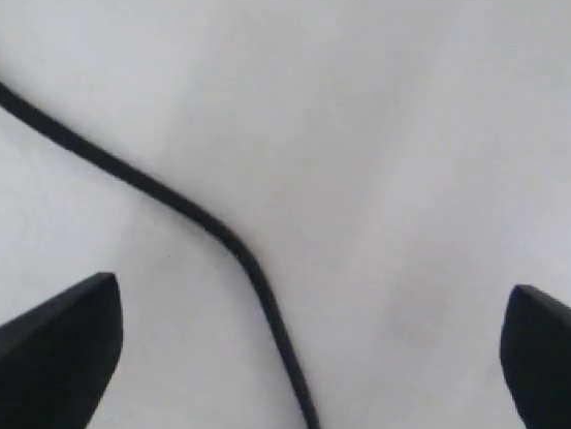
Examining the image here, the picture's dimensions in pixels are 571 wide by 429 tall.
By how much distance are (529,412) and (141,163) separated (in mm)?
152

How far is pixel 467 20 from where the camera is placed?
215 millimetres

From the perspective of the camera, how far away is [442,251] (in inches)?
9.41

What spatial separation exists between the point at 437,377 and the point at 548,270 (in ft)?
0.256

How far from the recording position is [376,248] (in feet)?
0.756

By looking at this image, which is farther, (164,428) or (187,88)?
(164,428)

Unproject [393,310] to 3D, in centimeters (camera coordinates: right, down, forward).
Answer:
(5.1, 4.5, 23.9)

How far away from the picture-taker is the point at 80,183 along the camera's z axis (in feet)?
0.638

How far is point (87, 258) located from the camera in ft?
0.662

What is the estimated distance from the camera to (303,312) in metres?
0.229

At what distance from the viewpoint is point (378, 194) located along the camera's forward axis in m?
0.225

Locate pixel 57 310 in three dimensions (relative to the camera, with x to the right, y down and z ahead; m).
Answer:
(-0.042, 0.018, 0.098)

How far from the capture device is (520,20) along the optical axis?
0.725 feet

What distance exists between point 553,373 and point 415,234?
0.137m

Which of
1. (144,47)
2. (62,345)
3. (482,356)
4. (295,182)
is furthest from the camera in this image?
(482,356)

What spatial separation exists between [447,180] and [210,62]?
118 mm

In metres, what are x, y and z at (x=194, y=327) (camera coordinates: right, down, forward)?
(-0.038, 0.047, 0.218)

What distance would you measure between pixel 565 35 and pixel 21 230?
245 millimetres

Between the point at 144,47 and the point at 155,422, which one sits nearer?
the point at 144,47

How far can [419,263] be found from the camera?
0.237 metres

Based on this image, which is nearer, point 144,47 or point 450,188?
point 144,47

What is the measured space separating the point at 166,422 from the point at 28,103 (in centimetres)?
14.0

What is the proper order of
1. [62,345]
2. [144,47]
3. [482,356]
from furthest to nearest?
[482,356] > [144,47] > [62,345]
